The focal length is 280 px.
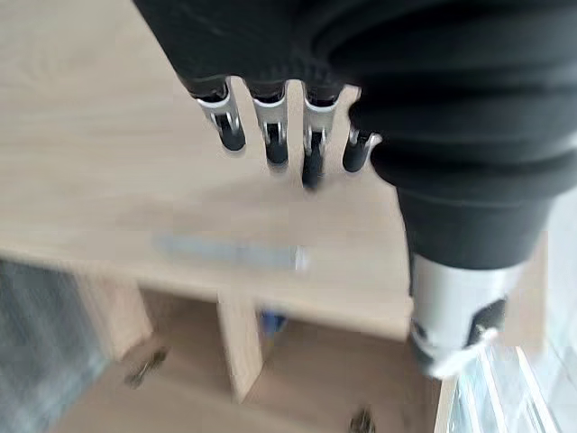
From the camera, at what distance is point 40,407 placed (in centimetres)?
66.5

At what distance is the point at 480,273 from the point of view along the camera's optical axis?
6.8cm

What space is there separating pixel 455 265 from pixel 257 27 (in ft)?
0.24

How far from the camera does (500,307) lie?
0.07m

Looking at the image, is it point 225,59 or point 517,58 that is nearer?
point 517,58

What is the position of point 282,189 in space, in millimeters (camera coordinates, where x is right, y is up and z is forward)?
(-11, 35, 242)

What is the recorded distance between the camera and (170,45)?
0.07 meters

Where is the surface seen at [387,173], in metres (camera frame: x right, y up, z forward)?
(0.022, 0.014, 0.067)

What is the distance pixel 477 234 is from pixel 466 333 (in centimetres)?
3.3

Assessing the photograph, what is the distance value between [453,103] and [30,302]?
0.89 m

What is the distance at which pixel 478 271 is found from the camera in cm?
6.8

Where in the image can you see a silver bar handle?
[230,253]

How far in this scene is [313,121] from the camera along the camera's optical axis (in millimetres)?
138

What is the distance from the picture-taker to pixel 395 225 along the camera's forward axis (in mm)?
209

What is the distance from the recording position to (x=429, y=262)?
7.5cm

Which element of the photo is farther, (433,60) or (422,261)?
(422,261)

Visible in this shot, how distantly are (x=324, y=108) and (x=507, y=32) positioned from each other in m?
0.10

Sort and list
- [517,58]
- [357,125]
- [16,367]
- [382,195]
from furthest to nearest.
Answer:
[16,367], [382,195], [357,125], [517,58]
